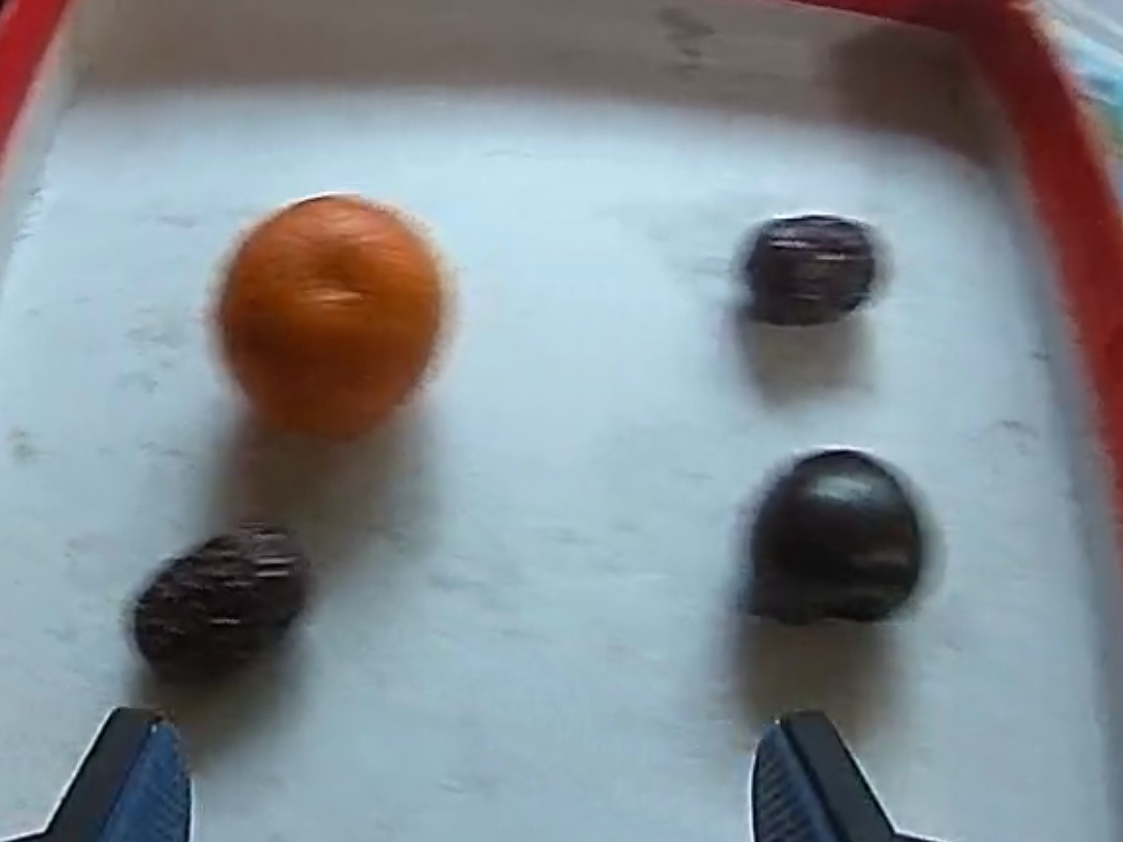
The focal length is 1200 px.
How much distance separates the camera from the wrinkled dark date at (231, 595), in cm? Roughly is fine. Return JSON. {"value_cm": 16}
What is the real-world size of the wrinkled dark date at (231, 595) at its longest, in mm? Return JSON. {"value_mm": 27}
